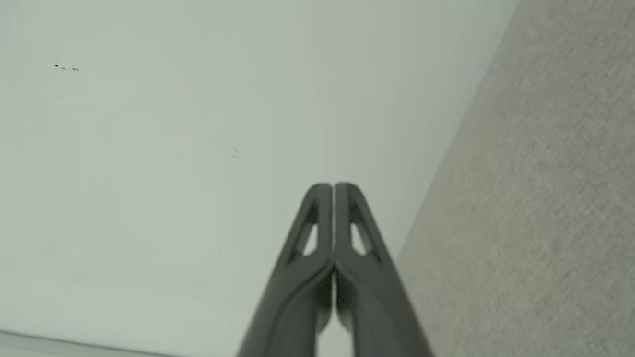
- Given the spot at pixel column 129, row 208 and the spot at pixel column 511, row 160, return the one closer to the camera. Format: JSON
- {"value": "spot at pixel column 511, row 160"}
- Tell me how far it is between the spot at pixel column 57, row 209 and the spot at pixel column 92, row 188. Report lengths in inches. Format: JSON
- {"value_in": 3}
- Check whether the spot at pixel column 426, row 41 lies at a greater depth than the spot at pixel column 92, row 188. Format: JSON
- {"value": false}
